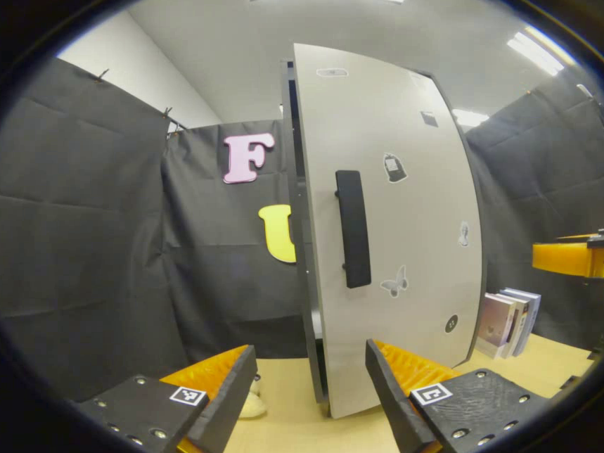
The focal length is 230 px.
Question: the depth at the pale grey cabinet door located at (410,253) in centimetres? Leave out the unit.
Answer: 34.0

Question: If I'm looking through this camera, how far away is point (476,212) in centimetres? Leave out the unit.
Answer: 37.0

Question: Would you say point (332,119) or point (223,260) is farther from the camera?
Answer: point (223,260)

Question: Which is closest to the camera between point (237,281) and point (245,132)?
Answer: point (237,281)

